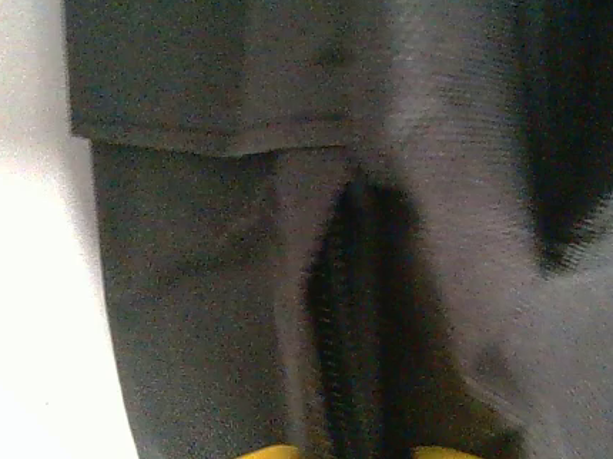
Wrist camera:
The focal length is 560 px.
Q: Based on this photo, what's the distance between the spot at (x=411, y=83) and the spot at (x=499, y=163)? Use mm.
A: 19 mm
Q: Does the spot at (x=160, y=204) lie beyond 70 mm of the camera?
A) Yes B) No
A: A
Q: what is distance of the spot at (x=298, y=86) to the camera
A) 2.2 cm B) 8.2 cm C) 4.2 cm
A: B
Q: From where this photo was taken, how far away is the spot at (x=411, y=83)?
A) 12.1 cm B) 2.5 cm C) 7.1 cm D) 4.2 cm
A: C
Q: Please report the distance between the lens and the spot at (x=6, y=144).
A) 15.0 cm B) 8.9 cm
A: A
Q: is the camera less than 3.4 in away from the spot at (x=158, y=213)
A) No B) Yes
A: A
